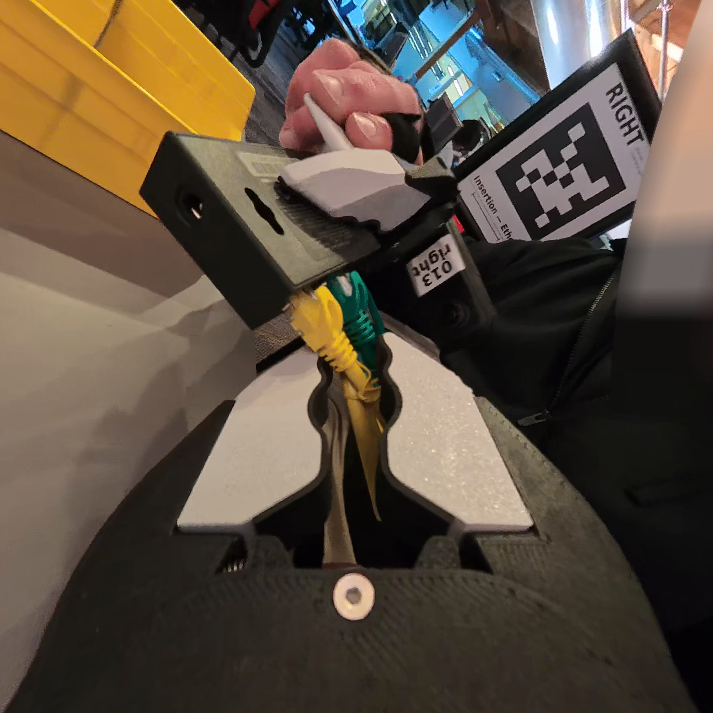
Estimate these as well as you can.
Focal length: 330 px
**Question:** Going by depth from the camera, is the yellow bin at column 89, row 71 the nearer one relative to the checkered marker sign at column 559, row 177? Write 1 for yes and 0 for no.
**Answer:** 1

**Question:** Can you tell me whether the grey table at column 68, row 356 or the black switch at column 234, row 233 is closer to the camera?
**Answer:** The black switch is closest.

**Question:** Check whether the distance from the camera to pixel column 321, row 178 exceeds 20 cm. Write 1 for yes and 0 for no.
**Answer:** 0

